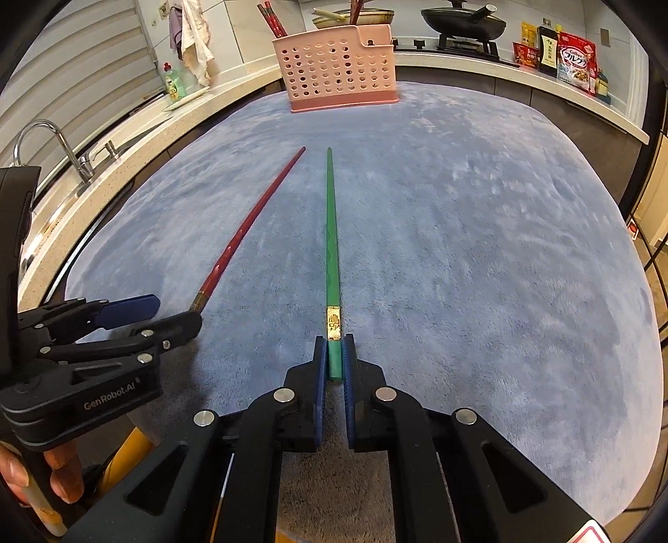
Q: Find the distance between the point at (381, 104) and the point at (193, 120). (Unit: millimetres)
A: 418 mm
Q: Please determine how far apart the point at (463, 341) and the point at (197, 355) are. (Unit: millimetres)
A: 158 mm
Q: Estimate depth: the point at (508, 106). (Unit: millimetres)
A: 329 mm
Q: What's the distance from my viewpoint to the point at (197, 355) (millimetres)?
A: 143 mm
